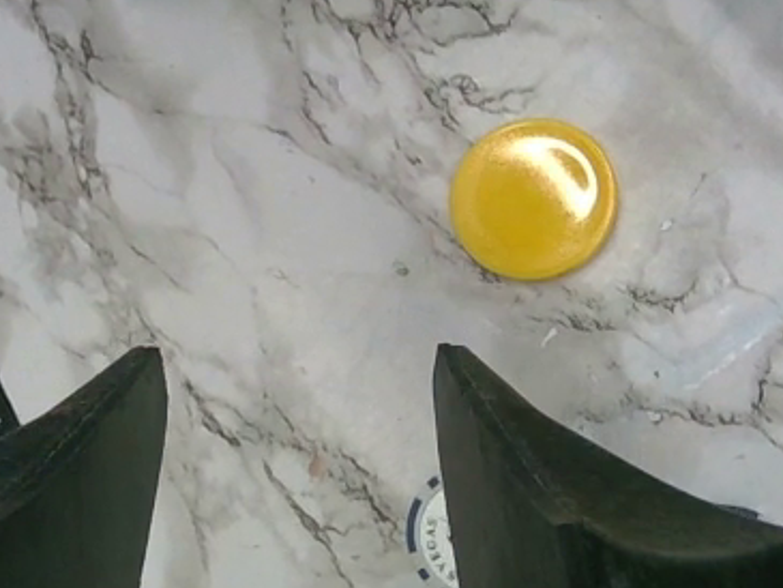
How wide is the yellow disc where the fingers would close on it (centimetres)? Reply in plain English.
4.9cm wide.

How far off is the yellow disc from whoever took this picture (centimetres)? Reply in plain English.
I'd say 25.3cm.

